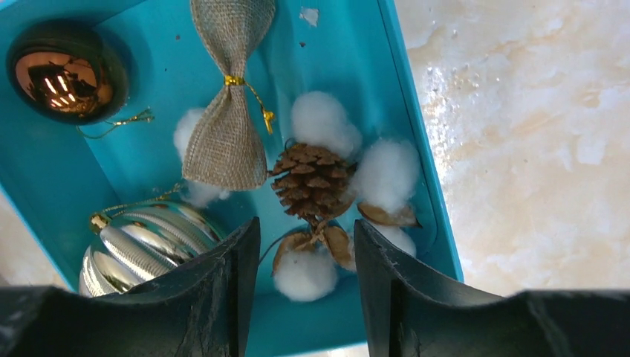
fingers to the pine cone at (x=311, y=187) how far approx 18mm
